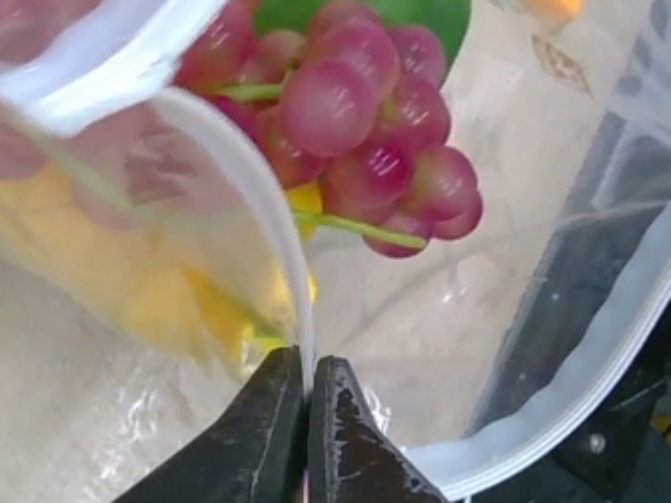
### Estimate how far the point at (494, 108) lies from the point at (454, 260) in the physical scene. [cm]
About 8.5 cm, straight-line.

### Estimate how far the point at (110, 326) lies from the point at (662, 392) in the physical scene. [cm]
About 28.1 cm, straight-line.

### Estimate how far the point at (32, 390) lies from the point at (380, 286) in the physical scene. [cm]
About 14.9 cm, straight-line.

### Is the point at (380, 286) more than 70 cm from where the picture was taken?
Nope

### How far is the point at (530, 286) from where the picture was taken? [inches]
Somewhere near 16.4 in.

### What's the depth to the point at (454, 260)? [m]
About 0.393 m from the camera.

